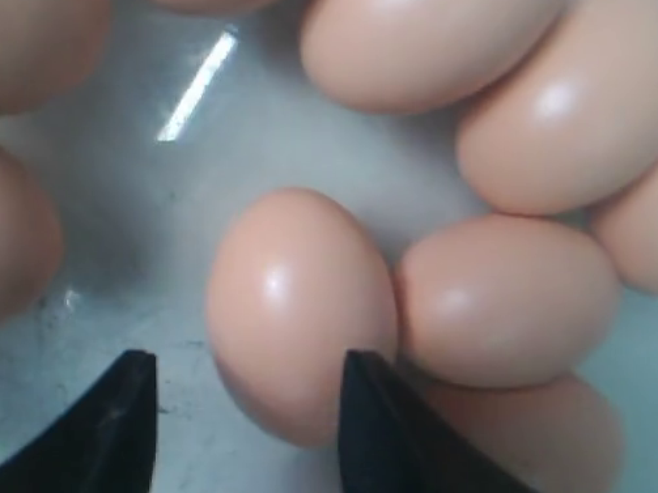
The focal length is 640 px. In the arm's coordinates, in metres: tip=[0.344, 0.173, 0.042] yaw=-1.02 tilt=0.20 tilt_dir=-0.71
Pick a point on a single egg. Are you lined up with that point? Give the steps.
Single egg: pixel (300, 310)
Going straight down, the gripper lands at: (246, 376)
Gap right in the image ≈ 0.011 m
Gap up in the image ≈ 0.013 m
Image right, in the arm's axes = (cos(yaw), sin(yaw)) = (cos(-1.02), sin(-1.02)) = (0.523, -0.852)
Image up, in the arm's axes = (-sin(yaw), cos(yaw)) = (0.852, 0.523)
Move = gap right × image right + gap up × image up = 0.011 × (0.523, -0.852) + 0.013 × (0.852, 0.523) = (0.017, -0.003) m
Target = tip + move = (0.344, 0.173) + (0.017, -0.003) = (0.361, 0.170) m
Distance to move = √(0.017² + (-0.003)²) = 0.017 m
Lined up (within 0.02 m)? 0.017 < 0.02, so yes
